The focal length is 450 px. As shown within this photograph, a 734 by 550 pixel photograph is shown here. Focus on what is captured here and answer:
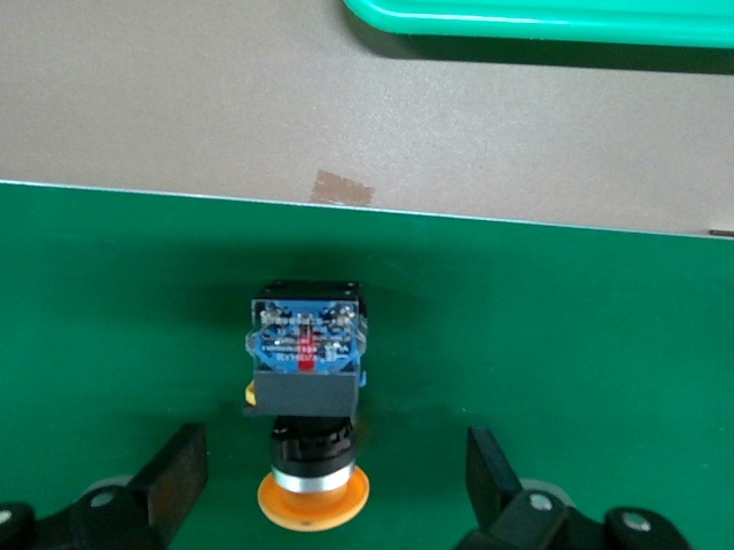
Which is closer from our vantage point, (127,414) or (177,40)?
(127,414)

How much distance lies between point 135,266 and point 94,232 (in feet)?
0.060

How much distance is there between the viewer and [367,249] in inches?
6.14

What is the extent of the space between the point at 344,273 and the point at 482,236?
50 mm

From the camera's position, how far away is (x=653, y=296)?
15.9cm

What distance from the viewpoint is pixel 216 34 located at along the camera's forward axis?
0.211 meters

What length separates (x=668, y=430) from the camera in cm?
16.8

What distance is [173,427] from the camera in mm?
167

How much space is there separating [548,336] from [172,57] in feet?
0.694

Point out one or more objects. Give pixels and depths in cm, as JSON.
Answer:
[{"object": "yellow-capped button", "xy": [305, 391], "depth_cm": 13.3}]

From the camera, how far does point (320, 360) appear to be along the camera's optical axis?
133 mm

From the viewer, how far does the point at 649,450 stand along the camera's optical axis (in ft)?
0.555

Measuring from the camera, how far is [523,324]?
0.161 metres

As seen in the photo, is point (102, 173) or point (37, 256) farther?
point (102, 173)

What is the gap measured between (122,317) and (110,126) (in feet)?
0.374

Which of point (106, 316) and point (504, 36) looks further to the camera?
point (504, 36)

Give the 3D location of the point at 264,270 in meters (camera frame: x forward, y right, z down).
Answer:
(0.157, -0.037, -0.002)

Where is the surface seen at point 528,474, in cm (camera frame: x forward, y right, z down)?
(17.0, 6.1, 7.7)
